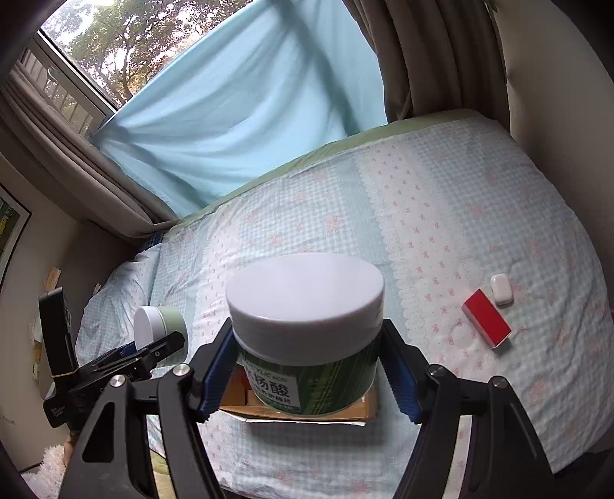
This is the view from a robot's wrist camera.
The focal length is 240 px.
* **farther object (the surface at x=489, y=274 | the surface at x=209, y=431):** the surface at x=209, y=431
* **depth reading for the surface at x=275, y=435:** 0.406 m
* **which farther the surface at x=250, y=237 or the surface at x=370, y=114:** the surface at x=370, y=114
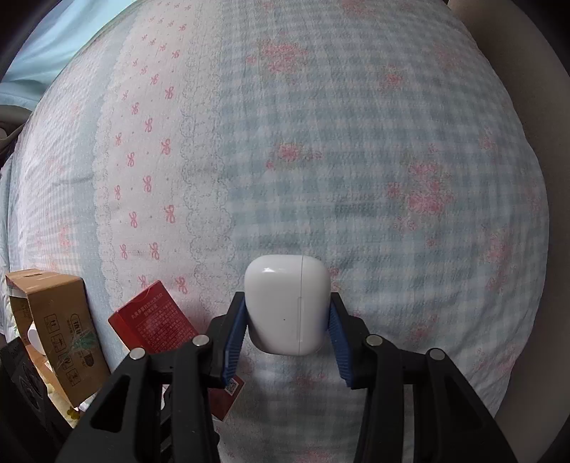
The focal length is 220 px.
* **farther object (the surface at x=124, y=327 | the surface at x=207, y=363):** the surface at x=124, y=327
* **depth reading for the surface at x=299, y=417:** 0.161 m
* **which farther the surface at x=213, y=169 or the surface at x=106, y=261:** the surface at x=106, y=261
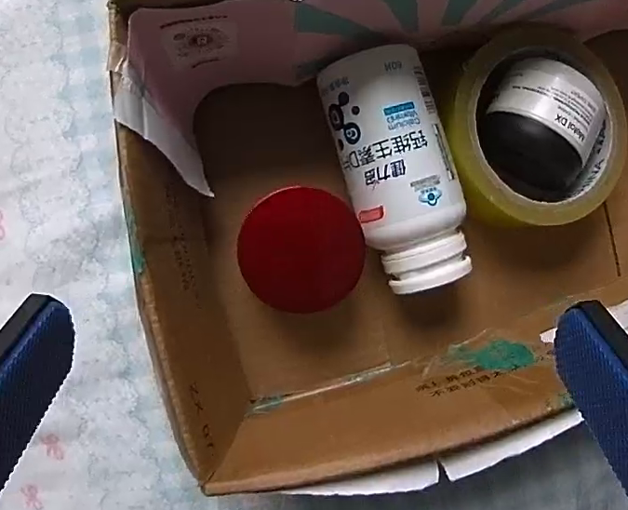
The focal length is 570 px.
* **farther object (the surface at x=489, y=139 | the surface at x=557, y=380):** the surface at x=489, y=139
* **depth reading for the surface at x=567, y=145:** 0.238 m
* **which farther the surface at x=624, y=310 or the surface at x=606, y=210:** the surface at x=606, y=210
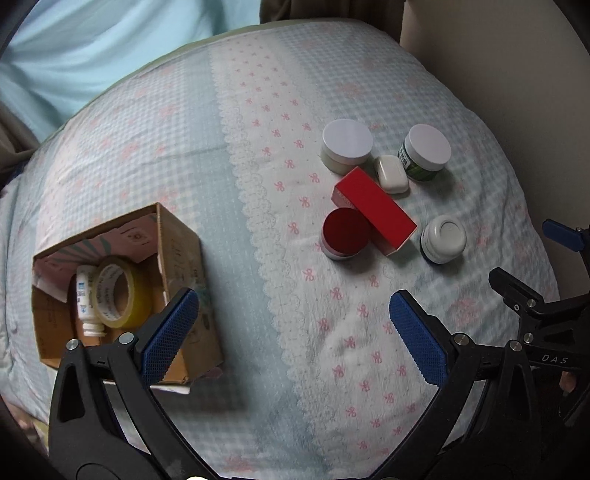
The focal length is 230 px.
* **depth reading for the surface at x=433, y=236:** 0.229 m
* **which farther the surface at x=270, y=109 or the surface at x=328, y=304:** the surface at x=270, y=109
